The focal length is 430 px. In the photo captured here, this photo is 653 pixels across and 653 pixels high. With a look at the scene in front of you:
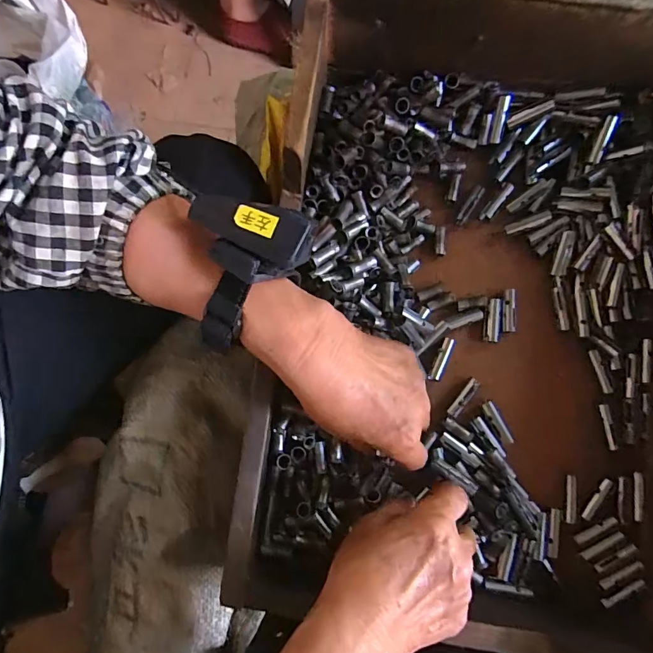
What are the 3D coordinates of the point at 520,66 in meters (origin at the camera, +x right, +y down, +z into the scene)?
(0.159, -0.214, 0.366)

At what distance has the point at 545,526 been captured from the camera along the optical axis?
33.5 cm

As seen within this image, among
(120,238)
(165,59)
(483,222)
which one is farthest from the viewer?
(165,59)

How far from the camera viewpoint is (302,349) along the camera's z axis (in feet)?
0.84

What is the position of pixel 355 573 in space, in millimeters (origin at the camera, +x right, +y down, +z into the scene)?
(17, 146, 248)

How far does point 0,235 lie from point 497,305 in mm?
367

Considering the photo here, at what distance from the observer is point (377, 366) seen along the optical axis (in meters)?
0.28

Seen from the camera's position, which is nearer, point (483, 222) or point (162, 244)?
point (162, 244)

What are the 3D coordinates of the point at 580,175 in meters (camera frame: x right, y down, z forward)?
(0.213, -0.127, 0.373)

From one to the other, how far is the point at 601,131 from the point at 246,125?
1.065 feet

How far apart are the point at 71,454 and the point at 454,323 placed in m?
0.45

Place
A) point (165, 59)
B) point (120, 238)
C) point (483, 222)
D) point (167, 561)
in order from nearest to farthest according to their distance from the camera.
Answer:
point (120, 238) < point (167, 561) < point (483, 222) < point (165, 59)

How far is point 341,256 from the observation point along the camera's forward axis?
34.3cm

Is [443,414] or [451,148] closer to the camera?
[443,414]

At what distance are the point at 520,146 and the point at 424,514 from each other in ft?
1.04

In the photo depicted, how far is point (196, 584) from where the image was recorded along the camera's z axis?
0.33 m

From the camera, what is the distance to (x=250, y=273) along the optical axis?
0.24 meters

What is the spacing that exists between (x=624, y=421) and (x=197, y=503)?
1.158 ft

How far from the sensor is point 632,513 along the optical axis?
341mm

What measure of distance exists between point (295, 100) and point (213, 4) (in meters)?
0.84

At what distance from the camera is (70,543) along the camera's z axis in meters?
0.70

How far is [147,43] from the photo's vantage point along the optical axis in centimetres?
97.8

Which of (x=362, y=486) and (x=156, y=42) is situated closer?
(x=362, y=486)
